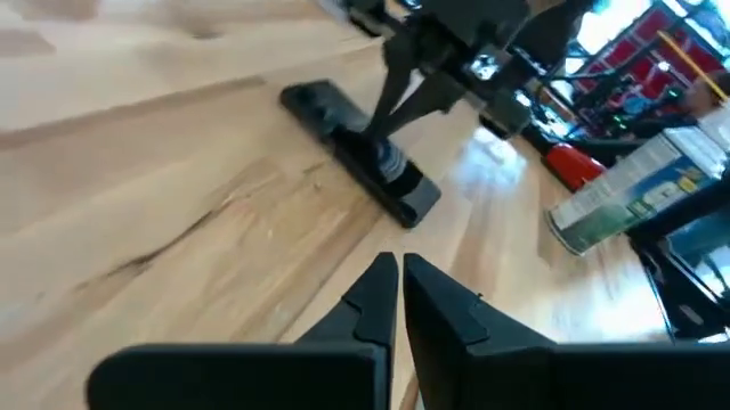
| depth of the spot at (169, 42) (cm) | 26.6 |
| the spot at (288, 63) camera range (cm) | 34.1 |
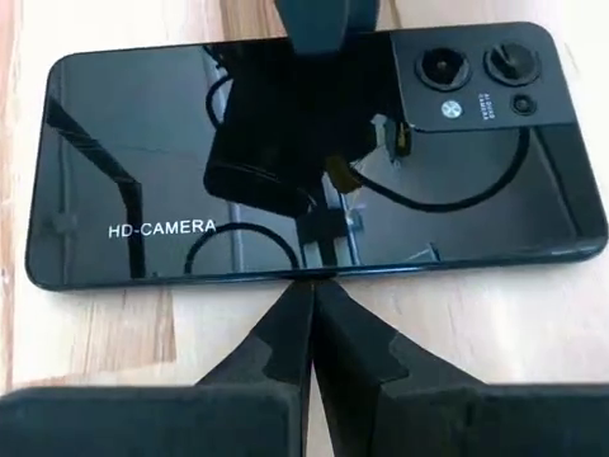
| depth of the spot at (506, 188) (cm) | 12.0 |
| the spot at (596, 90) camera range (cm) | 13.7 |
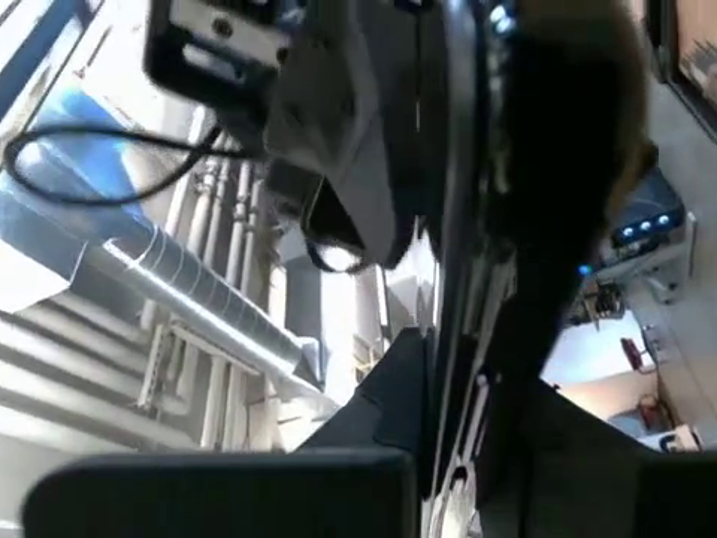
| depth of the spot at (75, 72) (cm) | 278.1 |
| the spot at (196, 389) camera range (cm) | 372.8 |
